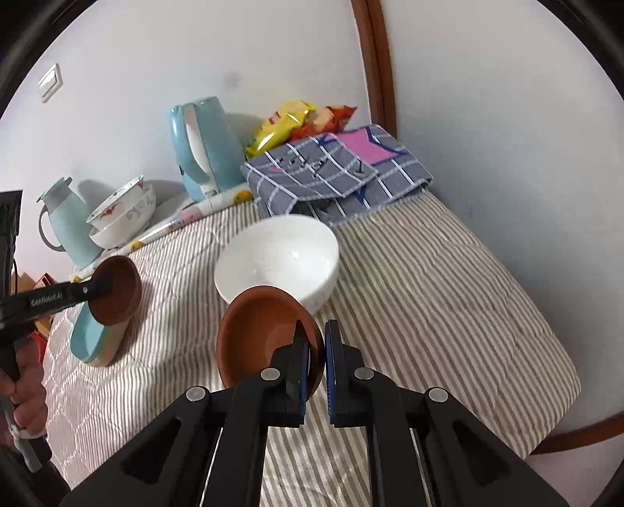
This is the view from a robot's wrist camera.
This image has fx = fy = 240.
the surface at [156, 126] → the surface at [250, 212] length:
36.0 centimetres.
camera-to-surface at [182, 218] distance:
39.0 centimetres.
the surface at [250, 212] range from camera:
38.9 centimetres.
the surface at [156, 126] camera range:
40.3 centimetres.
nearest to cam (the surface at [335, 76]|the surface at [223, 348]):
The surface at [223, 348].
